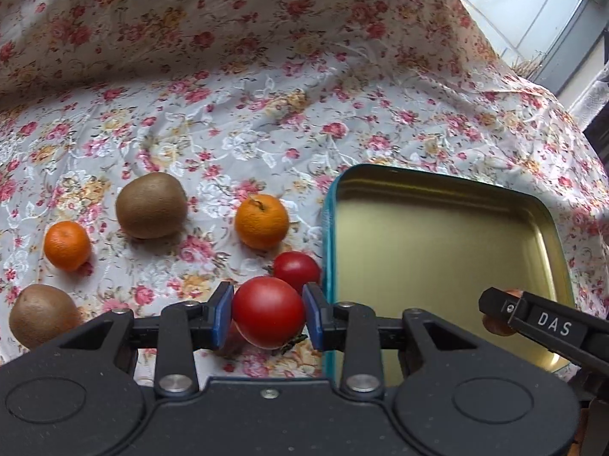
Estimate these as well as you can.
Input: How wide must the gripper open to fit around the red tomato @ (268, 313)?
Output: I'd put it at 3.0 centimeters.
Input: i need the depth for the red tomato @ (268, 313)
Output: I'd say 12.6 centimeters.
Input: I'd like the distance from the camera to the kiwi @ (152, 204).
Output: Somewhere near 22.0 centimeters.
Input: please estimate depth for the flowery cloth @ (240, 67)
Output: About 34.9 centimeters from the camera.
